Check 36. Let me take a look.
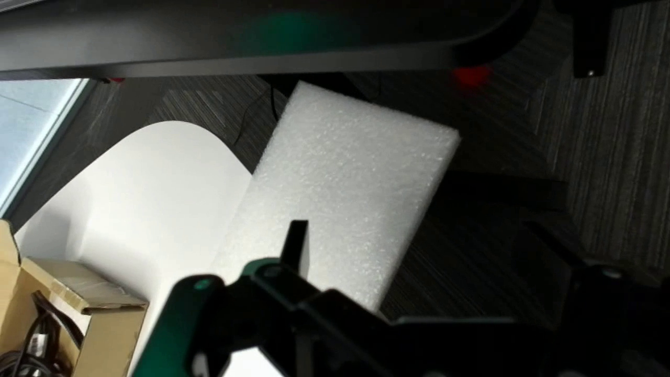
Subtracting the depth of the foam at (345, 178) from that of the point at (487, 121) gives 765 millimetres.
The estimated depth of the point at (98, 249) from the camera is 352 millimetres.
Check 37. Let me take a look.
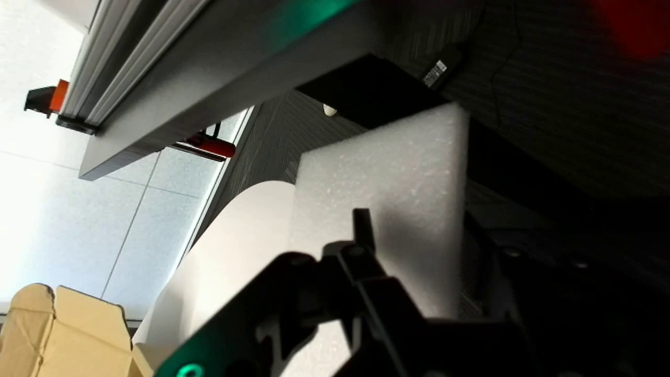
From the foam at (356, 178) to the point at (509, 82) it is 1013 millimetres.
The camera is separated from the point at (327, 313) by 120 millimetres.
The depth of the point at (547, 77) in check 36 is 933 millimetres.
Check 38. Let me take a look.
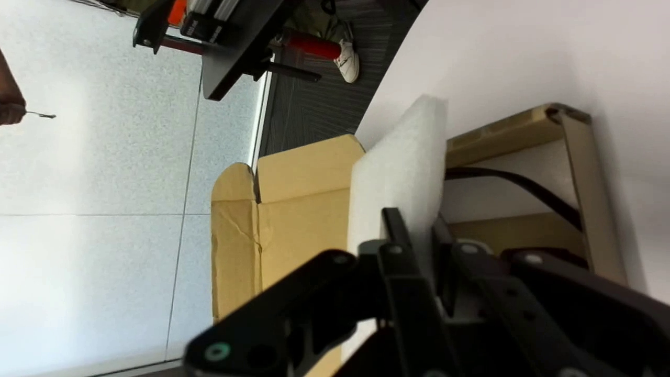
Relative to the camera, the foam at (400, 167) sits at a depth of 174 millimetres.
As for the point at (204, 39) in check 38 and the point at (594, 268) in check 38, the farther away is the point at (204, 39) in check 38.
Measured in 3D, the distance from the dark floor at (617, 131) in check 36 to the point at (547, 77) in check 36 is 201 millimetres.
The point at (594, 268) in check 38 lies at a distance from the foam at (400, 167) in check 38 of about 95 millimetres.
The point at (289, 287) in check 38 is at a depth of 106 millimetres.
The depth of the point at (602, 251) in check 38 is 179 millimetres.
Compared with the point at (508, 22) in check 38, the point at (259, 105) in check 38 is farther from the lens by 2187 millimetres.
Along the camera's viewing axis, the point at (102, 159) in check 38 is 2066 millimetres out.
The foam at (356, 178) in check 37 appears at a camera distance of 180 millimetres.
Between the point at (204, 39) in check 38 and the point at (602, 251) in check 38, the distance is 412 millimetres.
